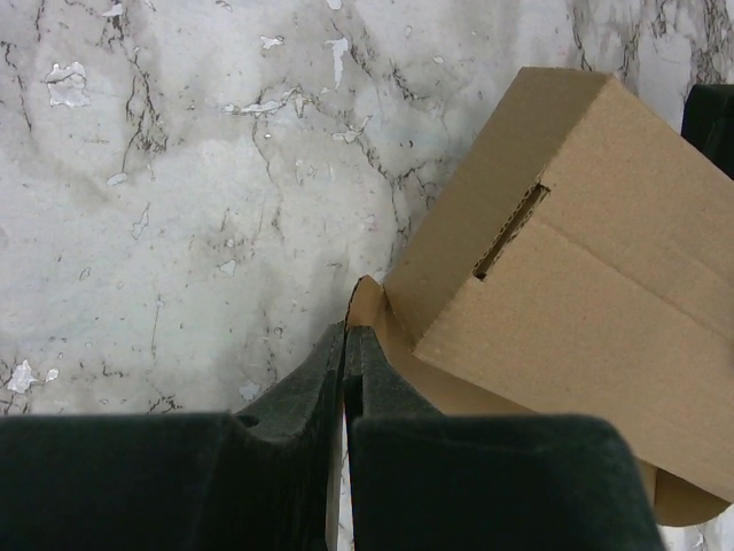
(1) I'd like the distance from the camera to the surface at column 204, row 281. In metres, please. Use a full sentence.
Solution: Measured from the camera, the surface at column 204, row 281 is 0.154 metres away.
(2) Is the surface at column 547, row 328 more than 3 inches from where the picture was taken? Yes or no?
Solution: Yes
